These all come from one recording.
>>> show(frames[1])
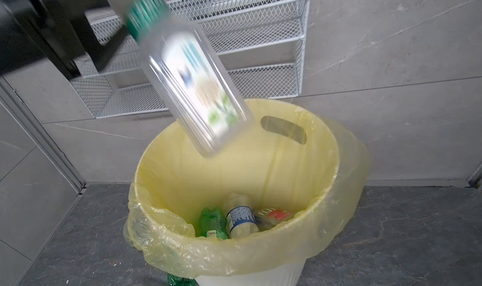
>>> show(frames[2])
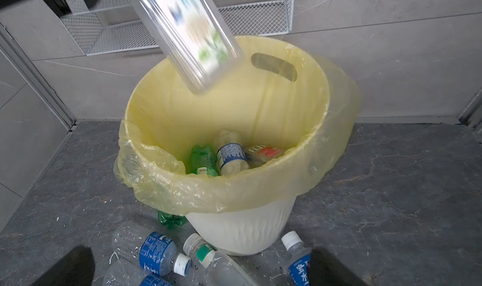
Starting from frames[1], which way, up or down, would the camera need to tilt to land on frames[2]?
Down.

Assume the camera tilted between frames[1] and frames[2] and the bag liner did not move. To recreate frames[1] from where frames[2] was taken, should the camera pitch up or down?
Up.

